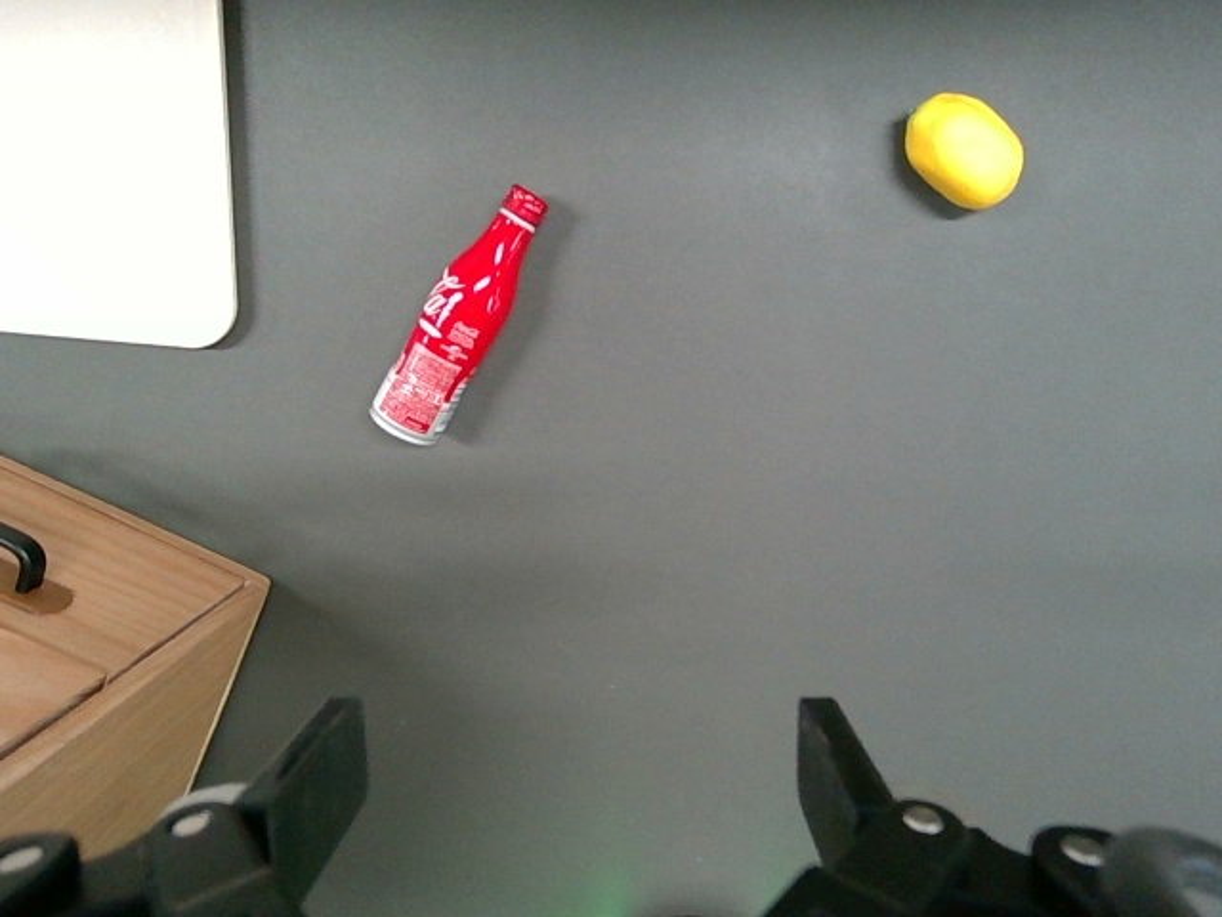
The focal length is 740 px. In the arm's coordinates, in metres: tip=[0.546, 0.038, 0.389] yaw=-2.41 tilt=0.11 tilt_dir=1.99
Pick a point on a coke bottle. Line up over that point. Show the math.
Coke bottle: at (457, 321)
Spot straight below the gripper: (626, 405)
Offset right in the picture ≈ -0.107 m
Offset up in the picture ≈ 0.065 m
Picture right, in the arm's axes = (cos(yaw), sin(yaw)) = (cos(-2.41), sin(-2.41)) = (-0.744, -0.668)
Picture up, in the arm's axes = (-sin(yaw), cos(yaw)) = (0.668, -0.744)
Move = offset right × picture right + offset up × picture up = -0.107 × (-0.744, -0.668) + 0.065 × (0.668, -0.744) = (0.123, 0.023) m
Target = tip + move = (0.546, 0.038) + (0.123, 0.023) = (0.669, 0.061) m
Length of the move = √(0.123² + 0.023²) = 0.125 m
Lined up before the move (within 0.02 m)? 0.125 ≥ 0.02, so no
